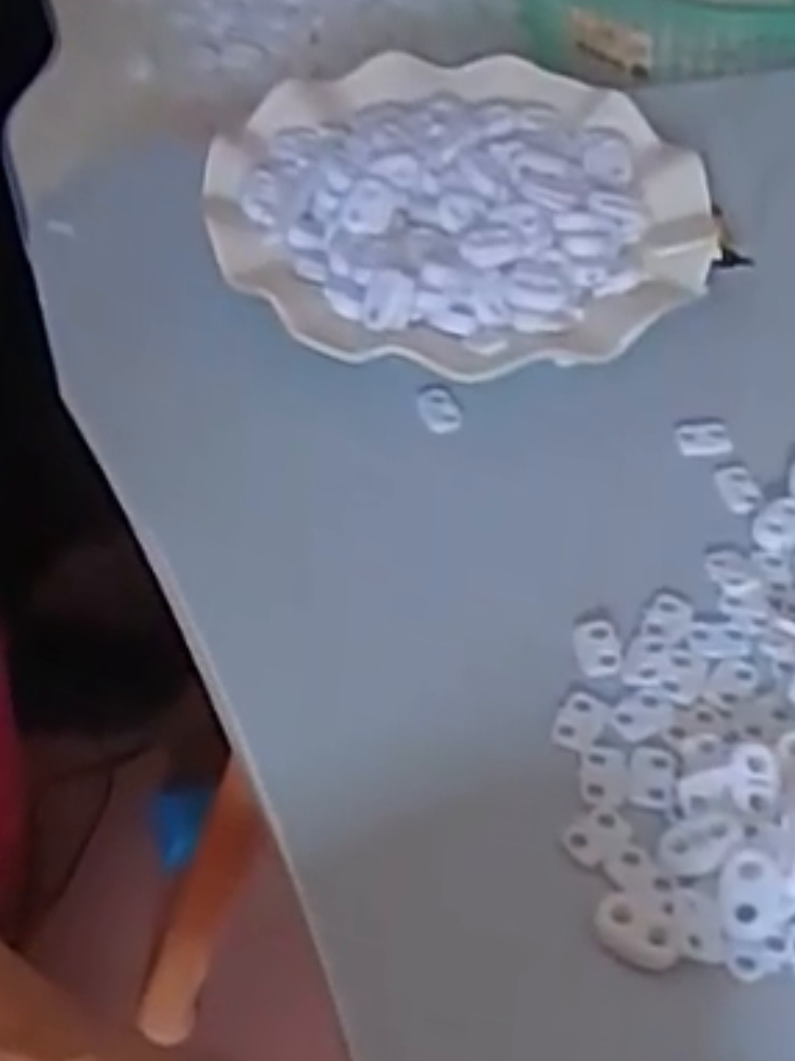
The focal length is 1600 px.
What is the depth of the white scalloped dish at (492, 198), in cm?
58.3
